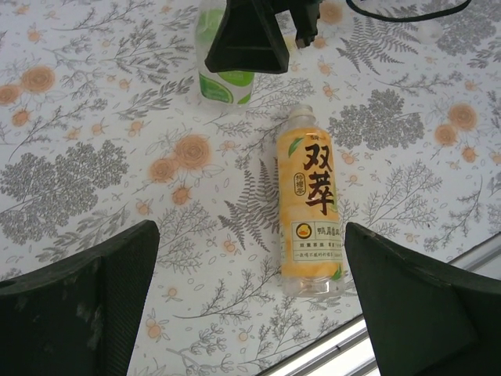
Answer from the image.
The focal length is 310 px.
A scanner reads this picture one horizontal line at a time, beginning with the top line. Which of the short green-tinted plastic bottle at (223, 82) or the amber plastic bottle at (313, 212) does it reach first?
the short green-tinted plastic bottle

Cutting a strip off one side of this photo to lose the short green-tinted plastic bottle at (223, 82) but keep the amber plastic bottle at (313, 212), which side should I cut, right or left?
left

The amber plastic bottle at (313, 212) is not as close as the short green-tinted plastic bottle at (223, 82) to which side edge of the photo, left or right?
left

